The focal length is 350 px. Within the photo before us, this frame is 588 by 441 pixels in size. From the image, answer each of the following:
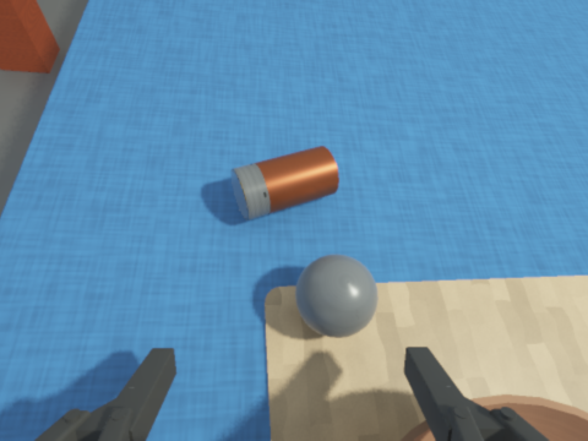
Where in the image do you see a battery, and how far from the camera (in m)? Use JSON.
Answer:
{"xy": [284, 181], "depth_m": 0.207}

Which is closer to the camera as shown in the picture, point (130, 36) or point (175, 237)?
point (175, 237)

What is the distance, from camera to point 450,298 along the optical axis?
0.216 meters

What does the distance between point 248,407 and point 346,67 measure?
0.277 m

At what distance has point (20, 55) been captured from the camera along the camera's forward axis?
3.491 feet

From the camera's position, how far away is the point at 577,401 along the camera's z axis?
0.645 feet

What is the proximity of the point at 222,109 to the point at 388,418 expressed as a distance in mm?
231

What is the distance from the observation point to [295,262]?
0.216 meters

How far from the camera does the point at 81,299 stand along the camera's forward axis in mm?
188

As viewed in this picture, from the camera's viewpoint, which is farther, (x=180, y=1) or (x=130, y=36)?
(x=180, y=1)

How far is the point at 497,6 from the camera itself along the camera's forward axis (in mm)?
403

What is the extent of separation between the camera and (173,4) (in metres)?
0.326

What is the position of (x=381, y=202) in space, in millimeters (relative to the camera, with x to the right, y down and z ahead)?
(61, -12, 247)

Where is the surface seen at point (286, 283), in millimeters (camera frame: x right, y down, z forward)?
(-5, 37, 208)

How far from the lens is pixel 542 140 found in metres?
0.302

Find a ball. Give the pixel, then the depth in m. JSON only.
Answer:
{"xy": [336, 295], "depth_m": 0.164}

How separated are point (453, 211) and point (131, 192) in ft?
0.721

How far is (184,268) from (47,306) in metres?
0.072

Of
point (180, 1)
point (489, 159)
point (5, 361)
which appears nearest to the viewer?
point (5, 361)
